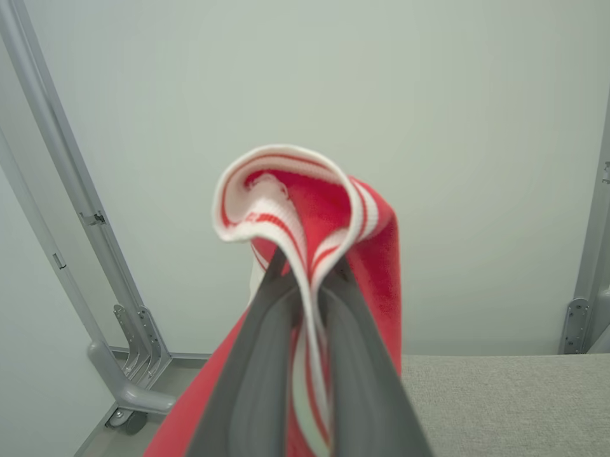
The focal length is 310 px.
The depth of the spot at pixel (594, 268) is 21.3 inches.
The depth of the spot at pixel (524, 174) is 19.4 inches.
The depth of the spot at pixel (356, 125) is 19.6 inches.
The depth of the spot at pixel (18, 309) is 19.3 inches.
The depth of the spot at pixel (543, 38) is 16.2 inches.
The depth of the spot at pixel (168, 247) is 25.9 inches.
